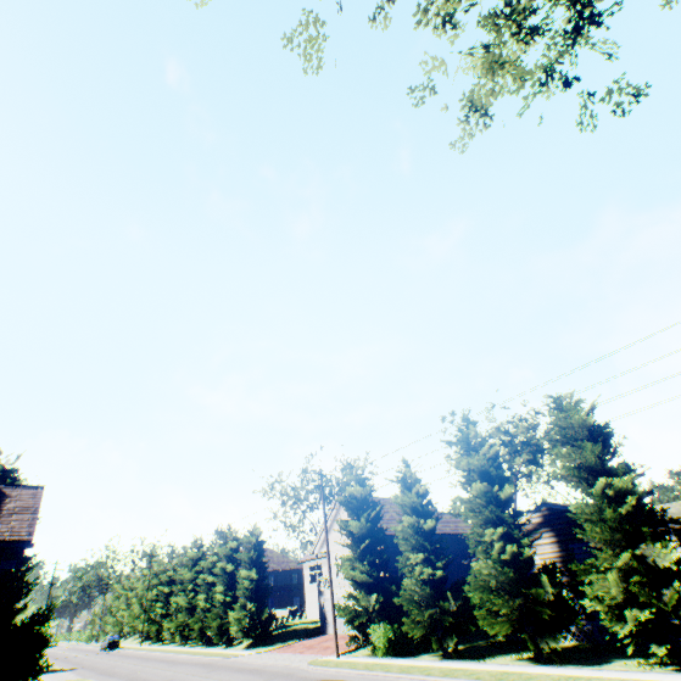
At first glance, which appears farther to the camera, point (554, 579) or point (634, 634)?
point (554, 579)

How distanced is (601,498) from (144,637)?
222ft

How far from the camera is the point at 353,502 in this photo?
28998 millimetres

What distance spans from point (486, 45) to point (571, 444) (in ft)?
58.2

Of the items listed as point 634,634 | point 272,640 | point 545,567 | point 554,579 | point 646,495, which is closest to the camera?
point 634,634

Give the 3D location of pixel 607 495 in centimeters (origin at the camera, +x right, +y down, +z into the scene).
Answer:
(1120, 658, 1673)

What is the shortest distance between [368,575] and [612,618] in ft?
46.9

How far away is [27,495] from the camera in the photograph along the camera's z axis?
1285cm

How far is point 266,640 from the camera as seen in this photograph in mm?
36815

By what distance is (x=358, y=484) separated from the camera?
30253 millimetres

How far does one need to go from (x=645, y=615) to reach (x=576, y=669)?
3.40 metres

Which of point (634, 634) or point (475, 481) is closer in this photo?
point (634, 634)

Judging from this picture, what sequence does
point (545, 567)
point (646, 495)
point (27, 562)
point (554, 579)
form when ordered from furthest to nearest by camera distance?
point (27, 562)
point (545, 567)
point (554, 579)
point (646, 495)

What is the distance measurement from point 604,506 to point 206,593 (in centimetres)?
4569

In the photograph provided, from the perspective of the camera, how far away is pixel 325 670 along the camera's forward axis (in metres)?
21.4

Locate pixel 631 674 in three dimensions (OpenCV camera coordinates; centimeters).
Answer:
(1022, 1180, 1388)

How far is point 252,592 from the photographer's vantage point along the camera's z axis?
38.1 m

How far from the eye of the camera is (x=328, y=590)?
36619 millimetres

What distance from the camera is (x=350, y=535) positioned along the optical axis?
92.6 ft

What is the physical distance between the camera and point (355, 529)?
27.6m

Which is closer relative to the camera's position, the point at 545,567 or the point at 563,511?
the point at 545,567

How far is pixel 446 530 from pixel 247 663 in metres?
20.8

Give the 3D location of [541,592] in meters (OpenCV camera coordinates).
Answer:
(8.99, 11.39, 17.64)
